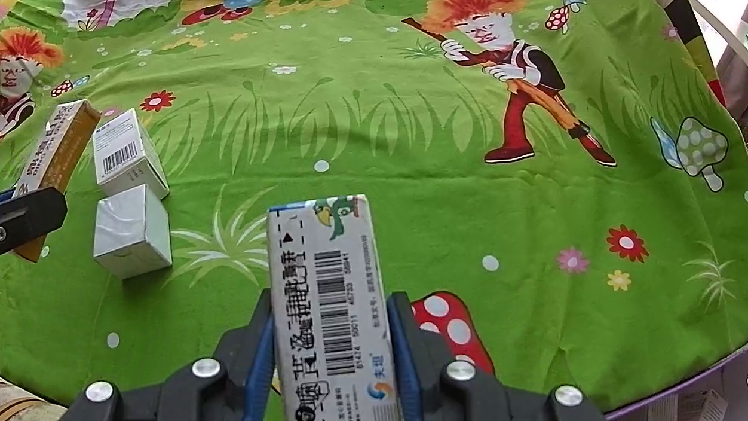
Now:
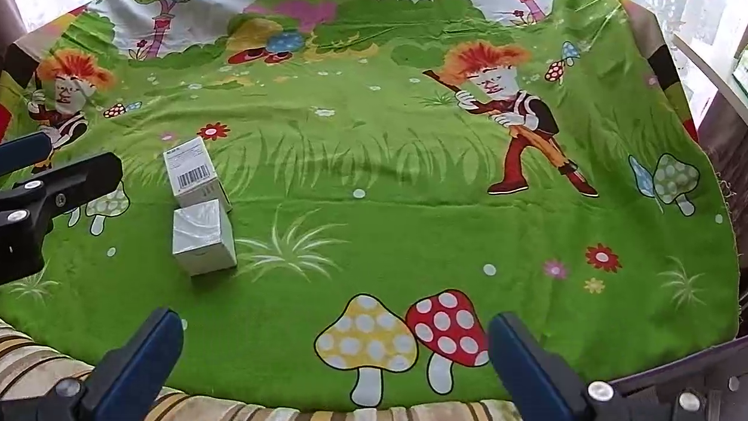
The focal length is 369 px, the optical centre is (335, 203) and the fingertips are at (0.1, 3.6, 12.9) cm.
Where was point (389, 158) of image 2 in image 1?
[360, 120]
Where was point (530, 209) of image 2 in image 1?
[539, 182]
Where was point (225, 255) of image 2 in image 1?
[153, 254]
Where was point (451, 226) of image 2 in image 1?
[441, 207]
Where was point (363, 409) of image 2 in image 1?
out of view
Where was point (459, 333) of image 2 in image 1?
[452, 351]
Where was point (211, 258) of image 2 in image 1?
[138, 259]
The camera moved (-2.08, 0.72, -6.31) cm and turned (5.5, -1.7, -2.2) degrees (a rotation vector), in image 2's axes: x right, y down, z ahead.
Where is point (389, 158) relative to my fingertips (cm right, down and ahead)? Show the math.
Match in image 1: (360, 120)
Lens distortion: small
Without the rotation = (360, 120) rotated by (-5.5, 1.7, 2.2) degrees = (373, 158)
Disparity in x = 373 - 389 = -16 px
Pixels from centre = 373 - 335 = 38 px
Depth = (focal length * move right - pixels from centre * move ahead) / disparity = (369 * (-2.08) - 38 * (-6.31)) / (-16) = (-767.52 - (-239.78)) / (-16) = -527.74 / (-16) = 33.0 cm
Right of the camera = (x - centre x) * depth / focal length = (389 - 335) * 33.0 / 369 = 4.8 cm
Down from the camera = (y - centre y) * depth / focal length = (158 - 203) * 33.0 / 369 = -4.0 cm
From the fingertips = (right, down, depth) - fingertips = (4.8, -4.0, 33.0) - (0.1, 3.6, 12.9) = (4.7, -7.6, 20.1) cm
Between the fingers? no
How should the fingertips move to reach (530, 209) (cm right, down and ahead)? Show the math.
Match in image 1: (539, 182)
Lens distortion: too large to triangulate
Estimated depth: about 28.0 cm
Right of the camera: about 16.4 cm
Down from the camera: about 0.5 cm
From the fingertips = (right, down, depth) - fingertips = (16.4, 0.5, 28.0) - (0.1, 3.6, 12.9) = (16.3, -3.1, 15.1) cm
Between the fingers? no
